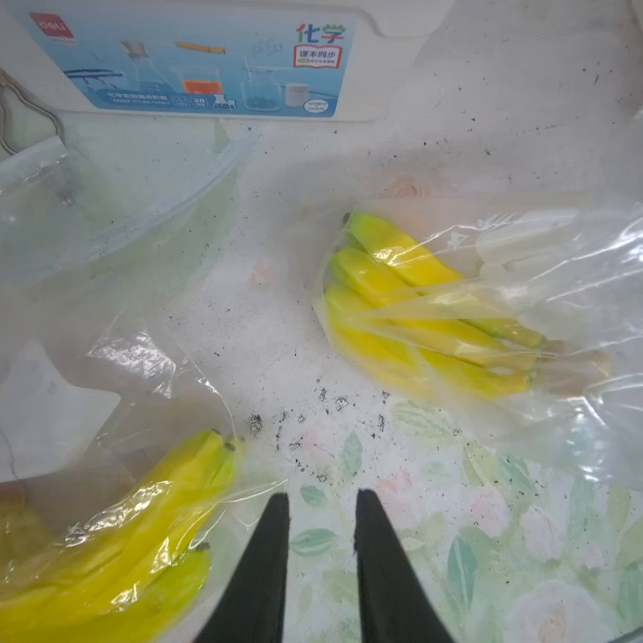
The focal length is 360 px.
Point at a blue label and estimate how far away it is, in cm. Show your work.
Pixel: (185, 59)
Endpoints: (47, 54), (347, 64)
Size in pixels = sqrt((347 - 47)^2 + (64 - 54)^2) = 300 px
True size: about 18.1 cm
Depth = focal length * true size / size in pixels = 360 * 18.1 / 300 = 21.7 cm
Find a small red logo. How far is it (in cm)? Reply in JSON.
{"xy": [50, 23], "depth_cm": 19.3}
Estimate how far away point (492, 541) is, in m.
0.29
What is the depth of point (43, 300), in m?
0.27
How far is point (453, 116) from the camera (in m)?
0.32
